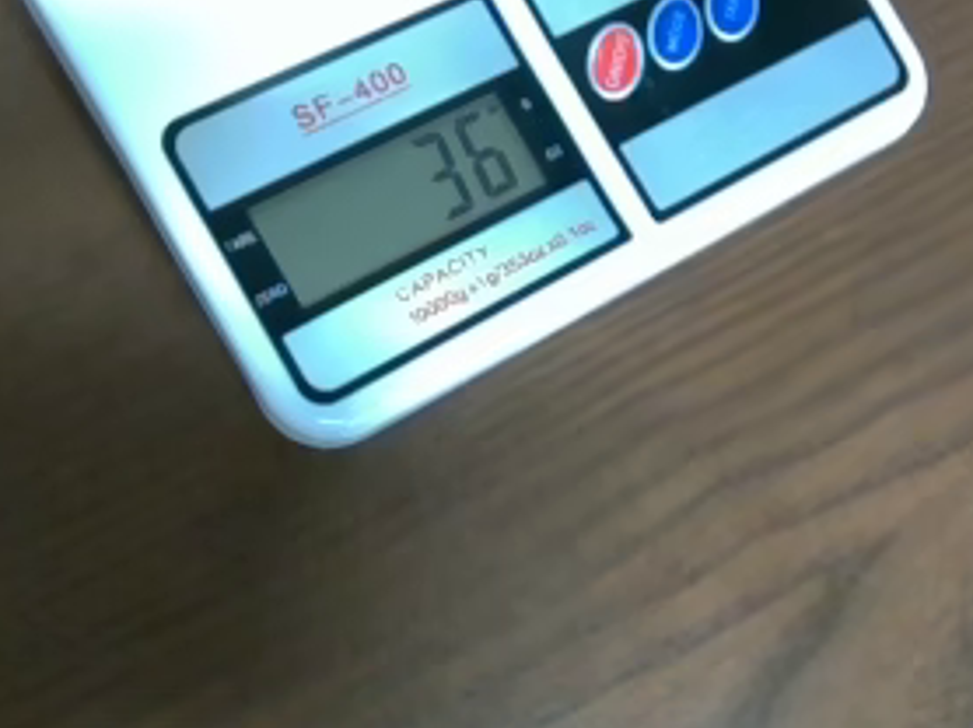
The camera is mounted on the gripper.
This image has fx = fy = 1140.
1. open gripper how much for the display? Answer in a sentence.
The estimated width of the display is 2.0 cm.
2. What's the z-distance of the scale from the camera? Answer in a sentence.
Along the camera's viewing axis, the scale is 21.0 cm out.
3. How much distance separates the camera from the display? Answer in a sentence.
As far as I can tell, the display is 20.4 cm from the camera.
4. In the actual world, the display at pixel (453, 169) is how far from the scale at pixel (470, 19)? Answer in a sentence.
The distance from the display at pixel (453, 169) to the scale at pixel (470, 19) is 3.0 cm.
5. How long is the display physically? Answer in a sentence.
The longest visible dimension of the display is 5.1 cm.
